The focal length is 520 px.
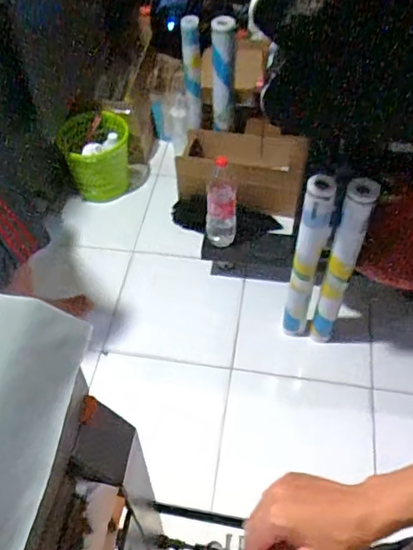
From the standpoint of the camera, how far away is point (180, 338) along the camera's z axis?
5.200 feet

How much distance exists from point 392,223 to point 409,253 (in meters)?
0.108

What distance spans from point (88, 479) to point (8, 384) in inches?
5.45

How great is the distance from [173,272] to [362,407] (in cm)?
71.5

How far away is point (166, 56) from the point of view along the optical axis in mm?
1882

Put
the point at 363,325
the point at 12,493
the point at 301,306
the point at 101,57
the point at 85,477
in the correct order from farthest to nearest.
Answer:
the point at 101,57 > the point at 363,325 > the point at 301,306 > the point at 85,477 > the point at 12,493

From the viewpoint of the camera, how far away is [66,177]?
1.732 meters

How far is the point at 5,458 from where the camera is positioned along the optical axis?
0.276 m

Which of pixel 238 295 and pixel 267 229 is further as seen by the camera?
pixel 267 229

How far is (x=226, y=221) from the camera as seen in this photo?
152.2 cm

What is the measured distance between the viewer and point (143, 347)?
1.552m

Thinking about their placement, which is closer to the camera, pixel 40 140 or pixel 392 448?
pixel 392 448

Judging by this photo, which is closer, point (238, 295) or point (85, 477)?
point (85, 477)

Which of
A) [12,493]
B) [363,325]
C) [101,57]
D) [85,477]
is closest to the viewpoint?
[12,493]

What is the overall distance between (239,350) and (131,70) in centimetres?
107.6

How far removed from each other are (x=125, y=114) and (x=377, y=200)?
1022mm

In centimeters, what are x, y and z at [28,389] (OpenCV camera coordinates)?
(-10.4, 6.7, 29.8)

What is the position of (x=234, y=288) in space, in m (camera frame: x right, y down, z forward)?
(0.087, 0.045, 1.658)

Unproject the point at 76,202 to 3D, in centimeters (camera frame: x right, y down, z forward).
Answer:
(-45.9, -25.7, 179.7)

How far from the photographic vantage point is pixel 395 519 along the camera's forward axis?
0.450 meters

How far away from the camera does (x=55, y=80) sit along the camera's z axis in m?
1.554

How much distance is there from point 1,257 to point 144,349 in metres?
0.527

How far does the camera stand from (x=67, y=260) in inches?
64.55
